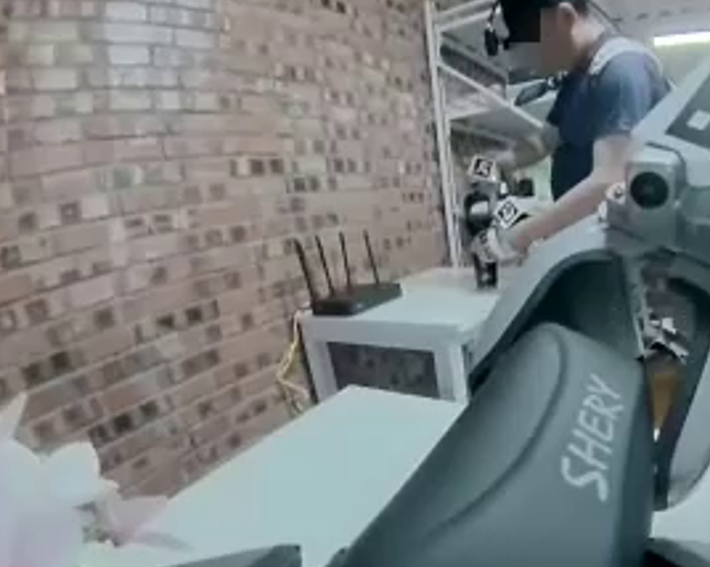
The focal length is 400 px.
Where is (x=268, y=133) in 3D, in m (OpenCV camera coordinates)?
(-0.267, -0.448, 1.228)

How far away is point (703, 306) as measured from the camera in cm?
11.8

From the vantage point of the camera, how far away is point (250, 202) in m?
1.19

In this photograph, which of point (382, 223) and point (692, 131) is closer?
point (692, 131)

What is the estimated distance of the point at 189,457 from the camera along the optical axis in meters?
1.02

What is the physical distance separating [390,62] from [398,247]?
0.77 m

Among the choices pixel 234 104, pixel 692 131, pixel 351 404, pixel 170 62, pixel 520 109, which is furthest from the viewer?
pixel 520 109

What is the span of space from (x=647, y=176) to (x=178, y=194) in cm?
109.3

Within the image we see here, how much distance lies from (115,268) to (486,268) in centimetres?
97.9

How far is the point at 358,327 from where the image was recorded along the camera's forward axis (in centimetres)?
107.1

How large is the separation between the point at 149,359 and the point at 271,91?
2.732 ft

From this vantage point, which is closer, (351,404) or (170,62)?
(351,404)

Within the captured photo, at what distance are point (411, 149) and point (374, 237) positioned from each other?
0.45 m

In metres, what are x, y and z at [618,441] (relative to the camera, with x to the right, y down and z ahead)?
(0.071, 0.043, 0.087)

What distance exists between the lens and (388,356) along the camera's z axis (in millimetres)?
1538

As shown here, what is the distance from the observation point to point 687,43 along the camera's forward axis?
2521 mm

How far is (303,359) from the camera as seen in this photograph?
4.223ft

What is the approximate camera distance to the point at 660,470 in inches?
3.69

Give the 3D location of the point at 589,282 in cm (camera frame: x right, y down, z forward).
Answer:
(11.8, -0.4, 18.0)

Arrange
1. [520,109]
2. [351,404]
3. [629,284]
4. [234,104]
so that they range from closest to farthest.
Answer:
[629,284] < [351,404] < [234,104] < [520,109]

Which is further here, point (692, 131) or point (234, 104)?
point (234, 104)

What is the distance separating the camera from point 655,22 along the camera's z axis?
119.06 inches

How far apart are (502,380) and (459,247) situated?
1.81m
